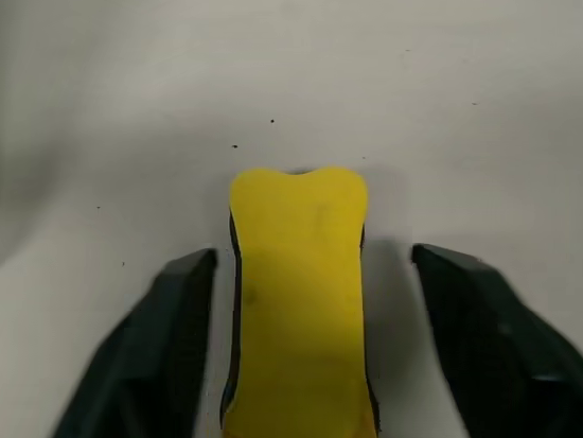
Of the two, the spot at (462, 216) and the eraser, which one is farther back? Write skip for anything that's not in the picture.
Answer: The spot at (462, 216) is the farther one.
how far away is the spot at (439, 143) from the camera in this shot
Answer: It's 12.6 centimetres away.
